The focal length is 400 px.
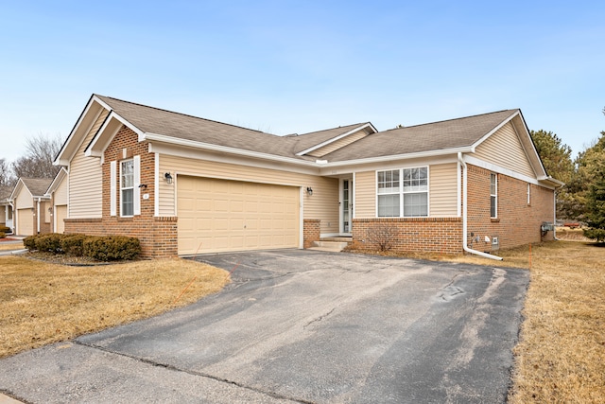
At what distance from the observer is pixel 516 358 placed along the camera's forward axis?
13.6 feet

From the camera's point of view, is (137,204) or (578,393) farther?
(137,204)

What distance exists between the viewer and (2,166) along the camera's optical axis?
54.2 m

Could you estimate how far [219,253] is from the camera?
488 inches

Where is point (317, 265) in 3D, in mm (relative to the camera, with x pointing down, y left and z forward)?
(1618, -374, 10312)

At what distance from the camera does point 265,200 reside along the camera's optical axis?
14.0 m

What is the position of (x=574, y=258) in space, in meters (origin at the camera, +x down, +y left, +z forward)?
(1.80, -8.61, 12.80)

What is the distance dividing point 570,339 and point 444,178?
27.6 ft

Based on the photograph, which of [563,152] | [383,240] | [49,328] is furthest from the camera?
[563,152]

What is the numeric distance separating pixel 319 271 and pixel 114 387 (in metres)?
6.25

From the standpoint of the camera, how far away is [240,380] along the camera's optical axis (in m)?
3.65

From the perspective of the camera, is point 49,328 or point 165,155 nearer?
point 49,328

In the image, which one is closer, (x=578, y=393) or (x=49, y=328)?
(x=578, y=393)

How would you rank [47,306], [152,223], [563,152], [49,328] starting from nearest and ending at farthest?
[49,328] < [47,306] < [152,223] < [563,152]

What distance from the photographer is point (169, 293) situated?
23.4 ft

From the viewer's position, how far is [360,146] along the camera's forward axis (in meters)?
16.8

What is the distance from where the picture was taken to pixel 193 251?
1188 centimetres

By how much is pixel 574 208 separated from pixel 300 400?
110 ft

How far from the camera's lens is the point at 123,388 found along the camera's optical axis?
3.54 meters

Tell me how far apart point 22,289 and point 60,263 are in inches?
159

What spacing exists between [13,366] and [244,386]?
2476 mm

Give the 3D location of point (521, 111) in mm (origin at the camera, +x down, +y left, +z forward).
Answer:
(-3519, -8486, 15656)

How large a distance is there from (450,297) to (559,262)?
6.83 metres
